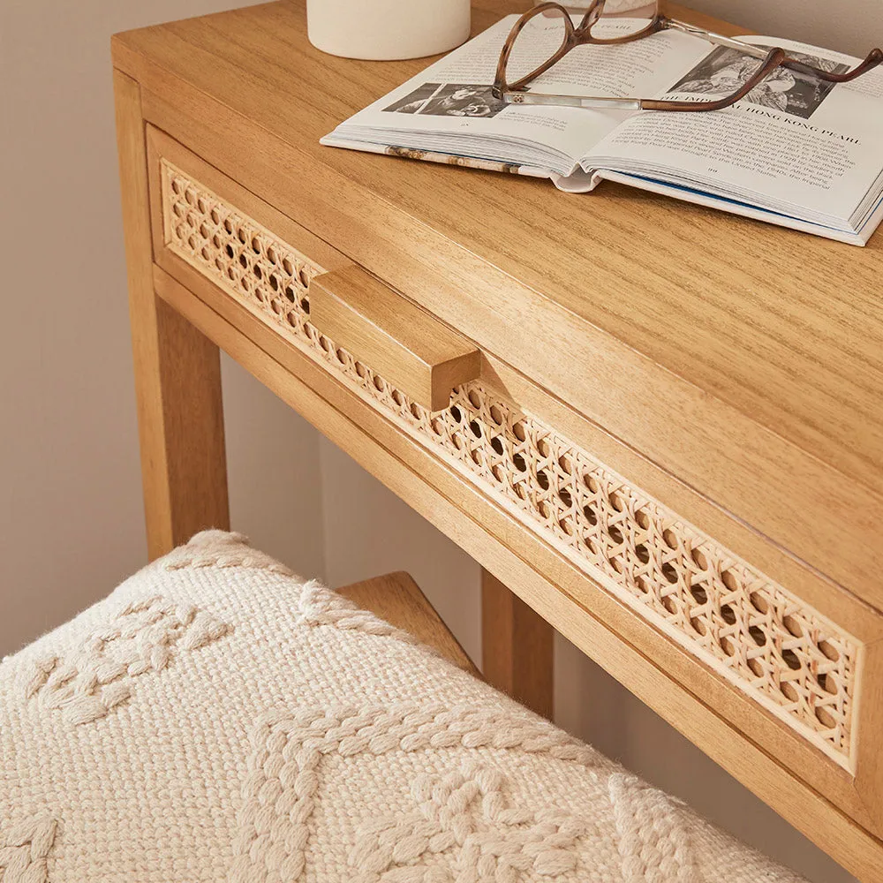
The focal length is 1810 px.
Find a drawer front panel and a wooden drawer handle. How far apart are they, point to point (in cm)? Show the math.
Drawer front panel: pixel (557, 492), depth: about 91.0 cm
Wooden drawer handle: pixel (393, 335), depth: about 91.5 cm
Offset across the image: about 11.4 cm
Depth offset = 91.5 - 91.0 = 0.5 cm
Total distance = sqrt(offset across the image^2 + depth offset^2) = sqrt(11.4^2 + 0.5^2) = 11.4 cm
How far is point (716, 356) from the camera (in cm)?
82.1
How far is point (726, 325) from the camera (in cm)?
84.3
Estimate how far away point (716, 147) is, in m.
0.94
